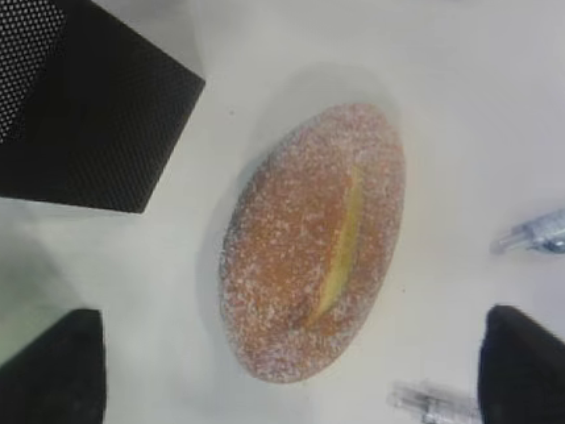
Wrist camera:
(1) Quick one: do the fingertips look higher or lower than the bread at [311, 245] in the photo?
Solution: Lower.
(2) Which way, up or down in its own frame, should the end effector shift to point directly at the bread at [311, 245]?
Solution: Down.
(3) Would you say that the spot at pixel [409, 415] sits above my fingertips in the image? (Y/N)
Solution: N.
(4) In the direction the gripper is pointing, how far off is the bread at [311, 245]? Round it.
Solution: 0.10 m.
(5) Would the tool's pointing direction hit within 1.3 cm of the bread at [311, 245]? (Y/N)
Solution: N
